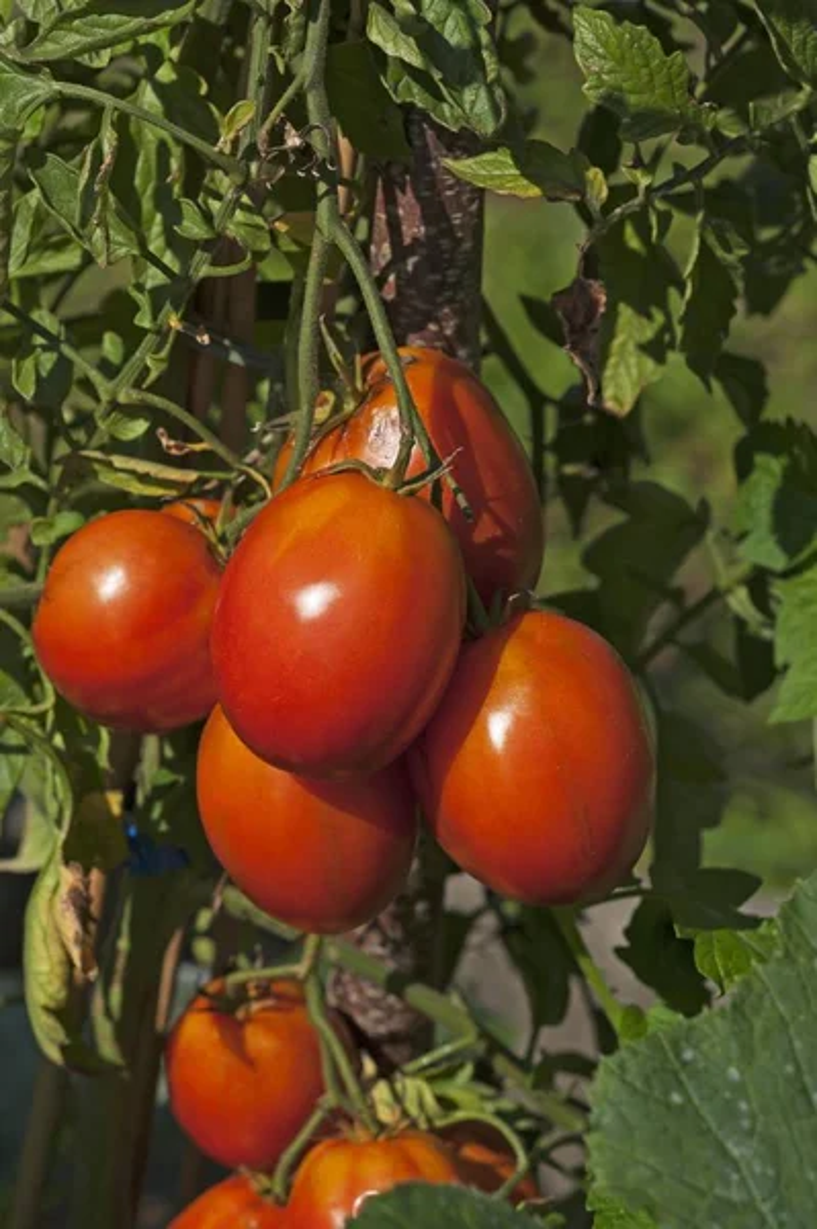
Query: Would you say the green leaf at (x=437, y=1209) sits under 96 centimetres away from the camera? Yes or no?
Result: Yes
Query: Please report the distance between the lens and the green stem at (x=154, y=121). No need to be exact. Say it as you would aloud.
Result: Seventy-seven centimetres
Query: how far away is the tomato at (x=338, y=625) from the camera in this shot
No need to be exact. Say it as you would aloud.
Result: Seventy-four centimetres
